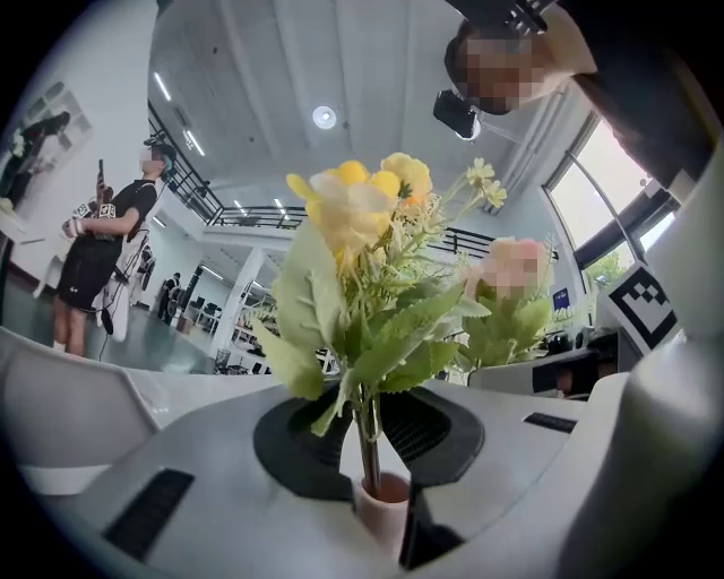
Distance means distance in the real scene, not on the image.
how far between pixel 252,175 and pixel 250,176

0.1 m

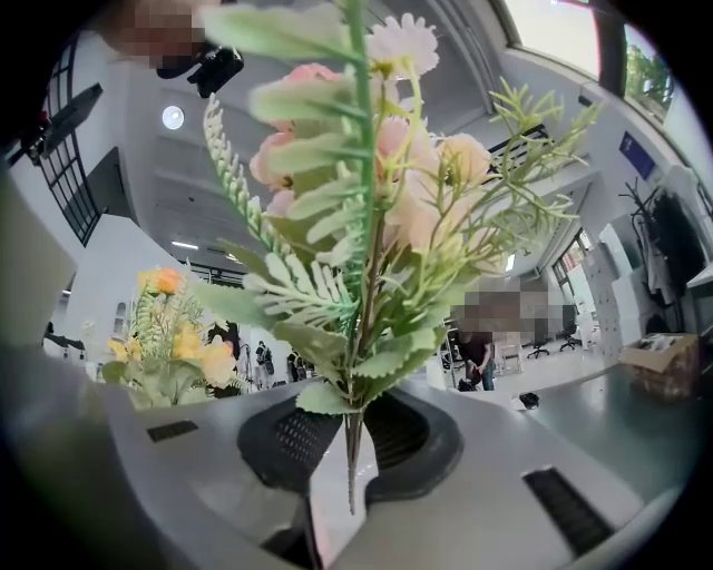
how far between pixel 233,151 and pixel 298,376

6.8 m

